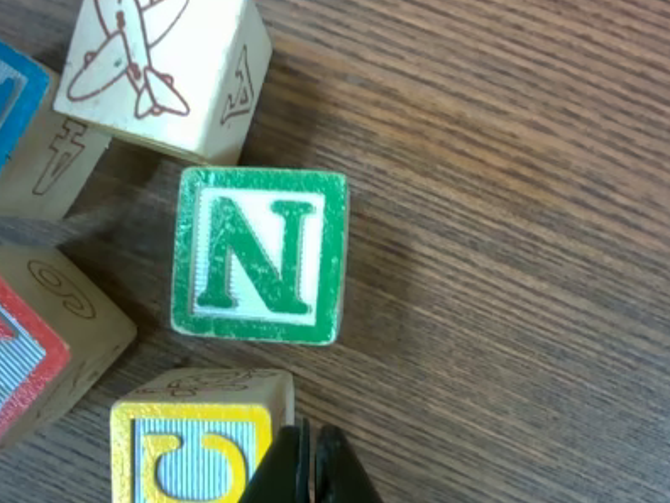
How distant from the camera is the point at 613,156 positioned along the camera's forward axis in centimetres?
12.2

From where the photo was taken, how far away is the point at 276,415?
0.100 m

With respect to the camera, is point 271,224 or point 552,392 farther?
point 552,392

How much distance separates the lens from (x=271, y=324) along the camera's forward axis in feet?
0.311

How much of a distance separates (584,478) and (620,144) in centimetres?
7.3

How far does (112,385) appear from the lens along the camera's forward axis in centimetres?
12.7

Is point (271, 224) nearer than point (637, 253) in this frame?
Yes

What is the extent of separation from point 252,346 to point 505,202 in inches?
2.56

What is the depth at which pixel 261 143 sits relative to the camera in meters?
0.125

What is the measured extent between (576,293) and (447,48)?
61 mm

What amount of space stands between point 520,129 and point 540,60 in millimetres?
16

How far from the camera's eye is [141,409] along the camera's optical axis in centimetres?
9.4

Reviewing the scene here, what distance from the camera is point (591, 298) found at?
12.2 cm

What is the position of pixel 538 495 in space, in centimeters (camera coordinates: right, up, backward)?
(4.5, -5.4, -12.2)

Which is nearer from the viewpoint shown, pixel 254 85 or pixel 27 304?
pixel 27 304

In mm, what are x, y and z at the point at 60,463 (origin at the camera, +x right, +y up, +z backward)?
(-66, -50, -127)

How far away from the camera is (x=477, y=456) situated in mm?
123

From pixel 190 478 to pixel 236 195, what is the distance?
49 mm

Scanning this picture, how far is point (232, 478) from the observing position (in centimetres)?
9.3

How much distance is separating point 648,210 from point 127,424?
0.115 meters

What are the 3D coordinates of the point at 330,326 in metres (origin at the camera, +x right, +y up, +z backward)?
(-0.001, -0.013, -0.094)
